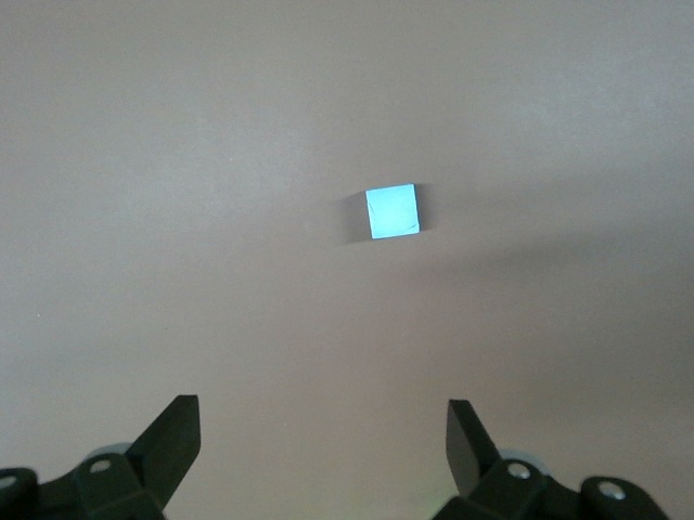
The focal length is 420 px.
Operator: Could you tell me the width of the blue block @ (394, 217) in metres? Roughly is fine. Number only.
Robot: 0.06
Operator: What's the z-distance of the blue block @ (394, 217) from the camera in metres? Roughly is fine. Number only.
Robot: 0.56
